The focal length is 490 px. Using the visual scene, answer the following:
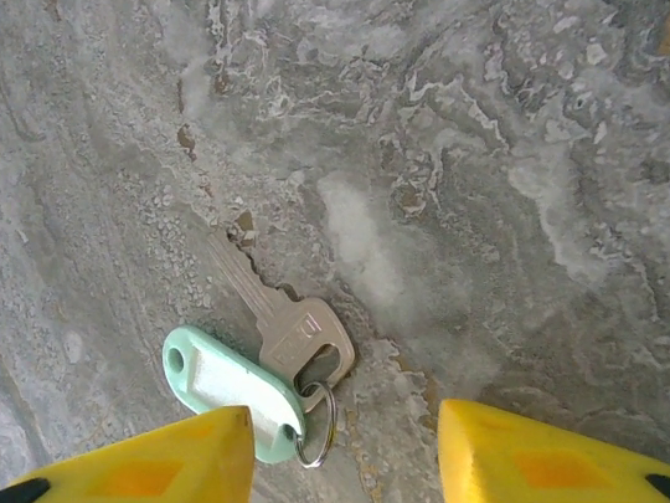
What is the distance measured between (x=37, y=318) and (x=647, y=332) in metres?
0.187

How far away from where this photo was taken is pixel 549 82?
8.8 centimetres

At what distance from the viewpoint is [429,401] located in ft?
0.320

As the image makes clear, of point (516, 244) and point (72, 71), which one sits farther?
point (72, 71)

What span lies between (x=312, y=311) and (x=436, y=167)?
42 mm

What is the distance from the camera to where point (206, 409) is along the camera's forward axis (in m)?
0.127

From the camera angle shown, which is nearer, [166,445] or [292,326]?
[166,445]

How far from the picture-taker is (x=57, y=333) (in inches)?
6.65

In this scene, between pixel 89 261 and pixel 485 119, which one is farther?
pixel 89 261

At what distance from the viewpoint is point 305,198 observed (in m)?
0.116

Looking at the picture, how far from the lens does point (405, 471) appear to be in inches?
3.93

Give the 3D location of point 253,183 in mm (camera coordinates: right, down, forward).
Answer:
(-21, -18, 125)

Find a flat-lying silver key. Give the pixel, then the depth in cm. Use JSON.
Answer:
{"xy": [292, 333], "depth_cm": 11.4}

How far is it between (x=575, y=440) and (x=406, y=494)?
1.57 inches

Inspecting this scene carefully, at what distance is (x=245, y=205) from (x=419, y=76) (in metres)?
0.054

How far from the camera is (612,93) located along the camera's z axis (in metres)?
0.083

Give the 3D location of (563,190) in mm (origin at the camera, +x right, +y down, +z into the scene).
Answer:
(41, -11, 86)

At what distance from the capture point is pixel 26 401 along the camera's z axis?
177 millimetres
